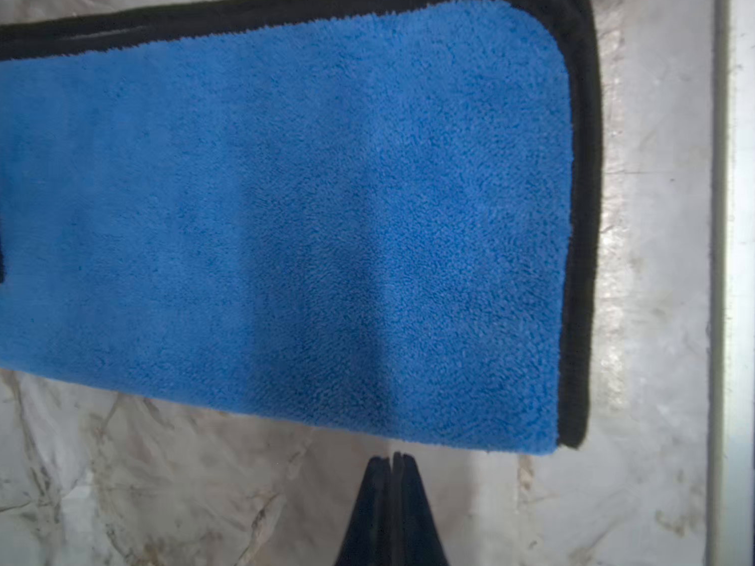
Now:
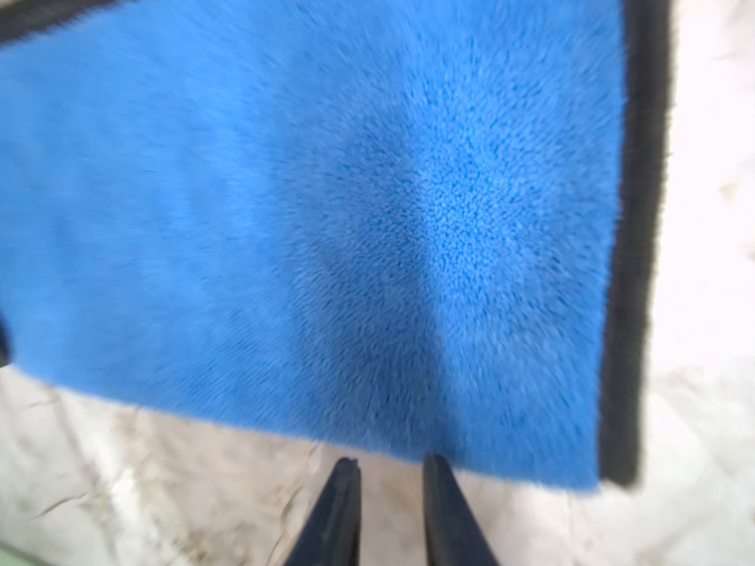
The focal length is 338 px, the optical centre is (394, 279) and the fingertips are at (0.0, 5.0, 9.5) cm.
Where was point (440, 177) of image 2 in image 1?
[437, 200]
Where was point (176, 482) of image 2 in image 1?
[143, 489]
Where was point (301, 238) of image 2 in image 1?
[316, 240]
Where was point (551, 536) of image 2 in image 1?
[502, 538]
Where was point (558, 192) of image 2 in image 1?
[527, 217]
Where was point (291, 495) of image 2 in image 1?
[266, 502]
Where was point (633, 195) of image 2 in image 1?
[580, 221]
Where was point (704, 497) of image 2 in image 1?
[621, 501]
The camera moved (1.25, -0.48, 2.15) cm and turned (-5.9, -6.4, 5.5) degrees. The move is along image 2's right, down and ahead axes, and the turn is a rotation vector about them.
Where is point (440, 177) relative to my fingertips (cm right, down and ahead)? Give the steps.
Same point in image 1: (437, 200)
Lens distortion: small
With the camera's turn undone = (437, 200) rotated by (5.9, 6.4, -5.5) degrees = (468, 154)
Disparity in x = 468 - 440 = 28 px
Pixels from centre = 468 - 394 = 74 px
Depth = (focal length * move right - pixels from centre * move ahead) / disparity = (338 * 1.25 - 74 * 2.15) / 28 = (422.5 - 159.1) / 28 = 263.4 / 28 = 9.4 cm
Right of the camera = (x - centre x) * depth / focal length = (440 - 394) * 9.4 / 338 = 1.3 cm
Down from the camera = (y - centre y) * depth / focal length = (177 - 279) * 9.4 / 338 = -2.8 cm
From the fingertips = (right, down, depth) - fingertips = (1.3, -2.8, 9.4) - (0.0, 5.0, 9.5) = (1.3, -7.8, -0.1) cm
Between the fingers? no
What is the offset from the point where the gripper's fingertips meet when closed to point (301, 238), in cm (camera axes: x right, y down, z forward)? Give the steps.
Same point in image 1: (316, 240)
Lens distortion: small
With the camera's turn undone = (316, 240) rotated by (5.9, 6.4, -5.5) degrees = (349, 211)
Disparity in x = 349 - 301 = 48 px
Pixels from centre = 349 - 394 = -45 px
Depth = (focal length * move right - pixels from centre * move ahead) / disparity = (338 * 1.25 - (-45) * 2.15) / 48 = (422.5 - (-96.75)) / 48 = 519.25 / 48 = 10.8 cm
Right of the camera = (x - centre x) * depth / focal length = (301 - 394) * 10.8 / 338 = -3.0 cm
Down from the camera = (y - centre y) * depth / focal length = (238 - 279) * 10.8 / 338 = -1.3 cm
From the fingertips = (right, down, depth) - fingertips = (-3.0, -1.3, 10.8) - (0.0, 5.0, 9.5) = (-3.0, -6.3, 1.3) cm
Between the fingers? no
